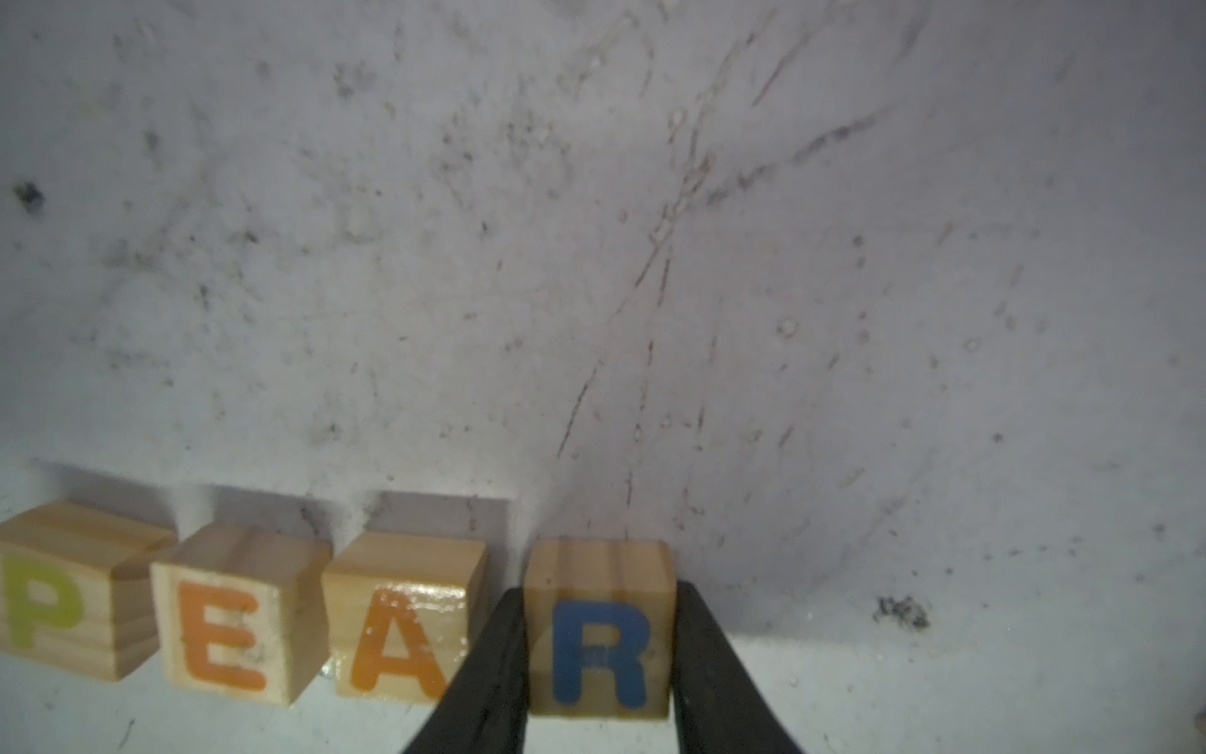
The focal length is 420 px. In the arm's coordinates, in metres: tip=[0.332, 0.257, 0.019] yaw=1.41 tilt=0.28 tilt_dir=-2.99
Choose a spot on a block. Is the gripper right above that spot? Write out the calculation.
Block: pixel (597, 587)
Going straight down, the gripper lands at: (598, 609)
Error right in the picture ≈ 0.001 m
Error up in the picture ≈ 0.012 m
Picture right, in the arm's axes = (cos(yaw), sin(yaw)) = (cos(1.41), sin(1.41)) = (0.160, 0.987)
Picture up, in the arm's axes = (-sin(yaw), cos(yaw)) = (-0.987, 0.160)
Move = error right × picture right + error up × picture up = 0.001 × (0.160, 0.987) + 0.012 × (-0.987, 0.160) = (-0.012, 0.003) m
New position = tip + move = (0.332, 0.257) + (-0.012, 0.003) = (0.320, 0.260) m
Length of the move = √((-0.012)² + 0.003²) = 0.012 m
Lined up (within 0.02 m)? 0.012 < 0.02, so yes
